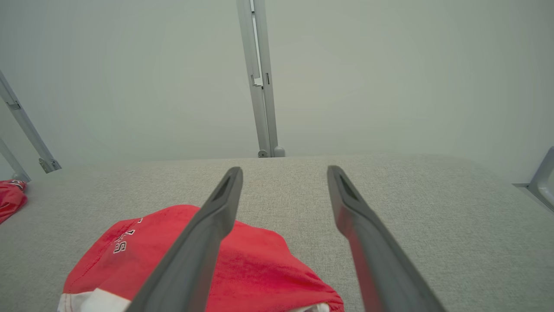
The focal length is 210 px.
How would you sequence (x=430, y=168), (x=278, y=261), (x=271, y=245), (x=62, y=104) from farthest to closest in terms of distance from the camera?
(x=62, y=104)
(x=430, y=168)
(x=271, y=245)
(x=278, y=261)

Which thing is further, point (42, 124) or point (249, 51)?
point (42, 124)

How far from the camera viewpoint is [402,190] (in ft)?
1.11

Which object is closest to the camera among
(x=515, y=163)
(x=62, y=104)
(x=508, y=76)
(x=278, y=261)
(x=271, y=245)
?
(x=278, y=261)

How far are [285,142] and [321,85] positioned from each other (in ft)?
0.77

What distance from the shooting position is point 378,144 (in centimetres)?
73.8

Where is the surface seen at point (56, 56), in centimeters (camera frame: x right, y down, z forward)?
(-76.5, -34.3, 70.0)

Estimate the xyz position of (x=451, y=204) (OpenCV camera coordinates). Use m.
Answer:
(0.254, 0.071, 0.305)

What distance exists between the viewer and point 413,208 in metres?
0.30

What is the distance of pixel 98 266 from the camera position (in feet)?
0.72

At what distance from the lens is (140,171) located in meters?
0.47

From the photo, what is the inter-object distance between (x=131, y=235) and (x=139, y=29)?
69.6 cm

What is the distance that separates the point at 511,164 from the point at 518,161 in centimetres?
2.1

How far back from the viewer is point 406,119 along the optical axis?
27.05 inches

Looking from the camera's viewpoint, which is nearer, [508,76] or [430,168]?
[430,168]

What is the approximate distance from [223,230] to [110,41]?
86.9 centimetres

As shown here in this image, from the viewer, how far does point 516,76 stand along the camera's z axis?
58.5 centimetres

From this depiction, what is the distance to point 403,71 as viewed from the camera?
0.62 meters

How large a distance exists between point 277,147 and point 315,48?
34.9 cm

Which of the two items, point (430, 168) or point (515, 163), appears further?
point (515, 163)

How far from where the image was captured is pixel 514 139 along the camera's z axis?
0.67 metres

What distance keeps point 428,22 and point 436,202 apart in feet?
1.71

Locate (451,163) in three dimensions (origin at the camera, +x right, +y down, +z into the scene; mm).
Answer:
(343, 16, 412)
